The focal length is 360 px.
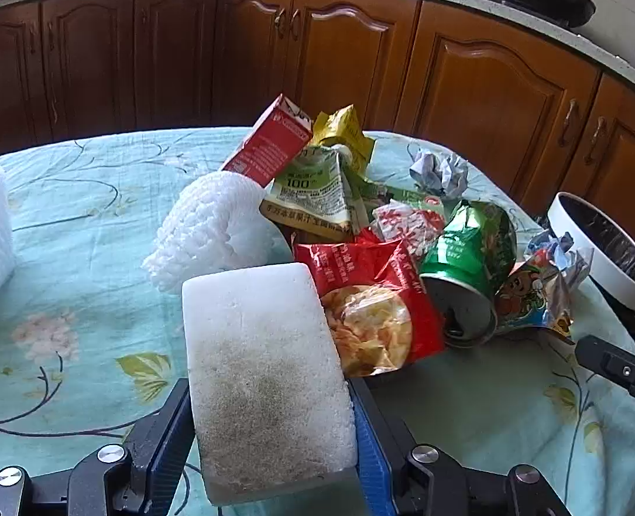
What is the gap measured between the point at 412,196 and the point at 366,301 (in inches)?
5.93

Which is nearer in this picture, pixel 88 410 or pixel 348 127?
pixel 88 410

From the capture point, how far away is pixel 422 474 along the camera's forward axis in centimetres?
6.7

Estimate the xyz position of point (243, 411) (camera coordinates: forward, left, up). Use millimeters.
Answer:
(89, 19, -41)

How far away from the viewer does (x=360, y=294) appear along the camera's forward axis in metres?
0.157

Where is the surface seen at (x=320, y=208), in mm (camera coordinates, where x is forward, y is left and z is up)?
(211, -2, 29)

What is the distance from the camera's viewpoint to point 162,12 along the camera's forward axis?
3.440 ft

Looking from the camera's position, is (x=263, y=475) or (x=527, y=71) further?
(x=527, y=71)

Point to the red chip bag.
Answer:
(367, 296)

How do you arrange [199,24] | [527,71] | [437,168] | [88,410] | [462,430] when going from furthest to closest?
[199,24] > [527,71] > [437,168] > [462,430] > [88,410]

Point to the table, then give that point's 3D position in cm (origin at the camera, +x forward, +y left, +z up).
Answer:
[62, 320], at (15.5, 13.4, -3.1)

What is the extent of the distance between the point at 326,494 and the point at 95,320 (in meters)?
0.142

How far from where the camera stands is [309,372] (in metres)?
0.098

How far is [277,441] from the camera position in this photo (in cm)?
8.8

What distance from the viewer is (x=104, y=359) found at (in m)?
0.144

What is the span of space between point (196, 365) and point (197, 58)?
152.3 centimetres

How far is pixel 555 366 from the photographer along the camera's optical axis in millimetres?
198

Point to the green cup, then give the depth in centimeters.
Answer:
[466, 267], 16.7 centimeters

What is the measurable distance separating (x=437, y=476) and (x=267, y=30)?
132.8 cm

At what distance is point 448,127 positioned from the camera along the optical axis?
804 mm

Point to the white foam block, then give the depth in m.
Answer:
[264, 372], 0.098 m
